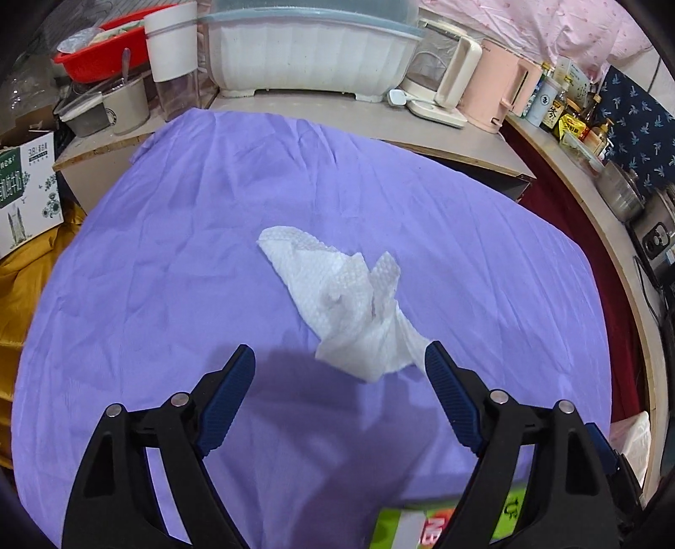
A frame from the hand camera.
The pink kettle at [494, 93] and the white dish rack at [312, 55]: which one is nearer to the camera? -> The white dish rack
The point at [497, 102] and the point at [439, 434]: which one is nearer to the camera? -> The point at [439, 434]
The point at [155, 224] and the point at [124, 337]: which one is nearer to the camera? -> The point at [124, 337]
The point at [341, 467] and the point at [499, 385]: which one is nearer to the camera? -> The point at [341, 467]
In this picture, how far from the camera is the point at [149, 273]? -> 0.153 m
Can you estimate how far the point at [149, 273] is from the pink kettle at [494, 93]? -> 0.710 m
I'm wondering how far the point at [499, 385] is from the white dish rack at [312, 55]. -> 0.503 m
